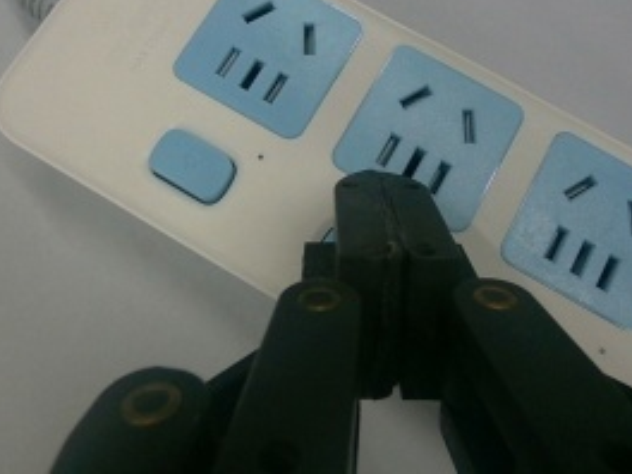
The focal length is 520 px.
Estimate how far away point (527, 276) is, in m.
0.111
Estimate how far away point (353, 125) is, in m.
0.117
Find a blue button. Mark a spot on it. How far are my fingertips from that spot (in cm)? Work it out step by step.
Where the fingertips would meet: at (370, 226), depth ~ 11.2 cm
Blue button: at (190, 163), depth ~ 11.4 cm
Forward = object depth - fingertip depth = 11.4 - 11.2 = 0.2 cm
Right of the fingertips ~ -3.9 cm
Down from the fingertips ~ -1.4 cm
Total distance = sqrt(forward**2 + right**2 + down**2) = sqrt(0.2**2 + (-3.9)**2 + (-1.4)**2) = 4.1 cm
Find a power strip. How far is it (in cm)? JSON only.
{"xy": [211, 84], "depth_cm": 11.9}
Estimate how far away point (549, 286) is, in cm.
11.1
